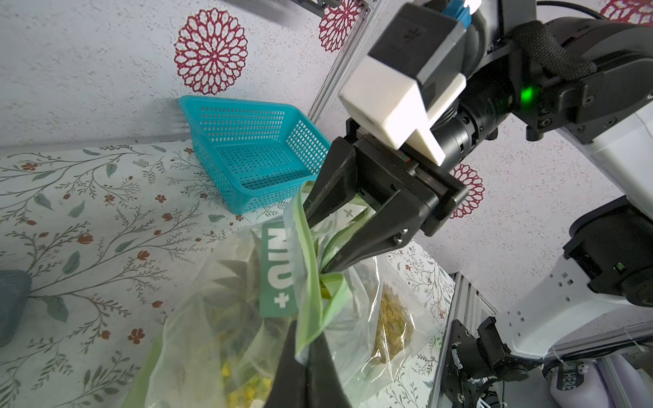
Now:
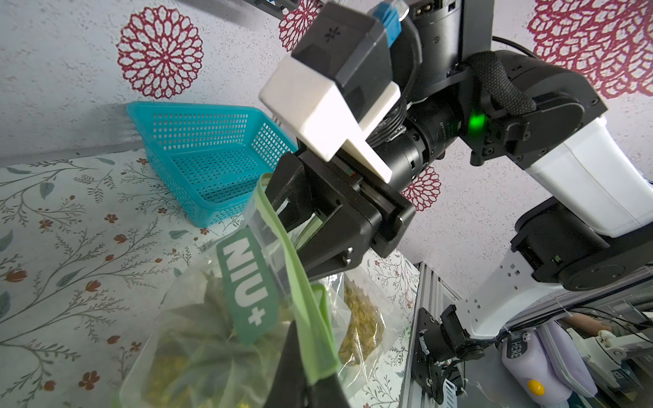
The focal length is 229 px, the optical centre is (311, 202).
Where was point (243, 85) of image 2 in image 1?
[281, 84]
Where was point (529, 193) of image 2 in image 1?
[593, 203]
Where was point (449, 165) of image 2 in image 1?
[494, 169]
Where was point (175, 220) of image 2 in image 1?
[214, 205]
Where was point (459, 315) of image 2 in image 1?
[499, 328]
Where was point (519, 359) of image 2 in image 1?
[572, 392]
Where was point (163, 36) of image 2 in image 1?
[214, 36]
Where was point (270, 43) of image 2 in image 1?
[310, 43]
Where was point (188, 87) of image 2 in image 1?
[232, 84]
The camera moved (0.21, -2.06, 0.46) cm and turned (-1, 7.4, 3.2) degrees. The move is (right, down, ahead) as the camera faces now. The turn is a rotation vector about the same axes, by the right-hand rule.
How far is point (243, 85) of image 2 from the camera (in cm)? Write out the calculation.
Same point in image 1: (281, 84)
Lens distortion: small, but non-square pixels can throw off triangulation
Depth by eye ≈ 63.3 cm
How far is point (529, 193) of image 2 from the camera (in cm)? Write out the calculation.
Same point in image 1: (593, 203)
Lens distortion: small
With the camera's turn undone = (593, 203) rotated by (1, -7.4, -3.2) degrees = (528, 186)
Disparity in y = 186 − 193 = -7 px, too small to triangulate
Depth by eye ≈ 60.6 cm
